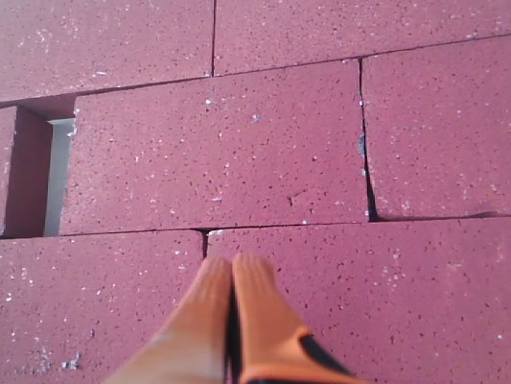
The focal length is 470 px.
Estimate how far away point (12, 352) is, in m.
0.359
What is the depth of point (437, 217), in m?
0.293
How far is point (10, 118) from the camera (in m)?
0.427
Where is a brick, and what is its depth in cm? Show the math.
Location: (428, 307)
Edge pixels: (376, 224), (376, 381)
Size in the image = 381 - 224 = 157 px
Actual size ≈ 9.2 cm
Distance = focal length · actual size / size in the image = 470 · 9.2 / 157 = 27.5 cm
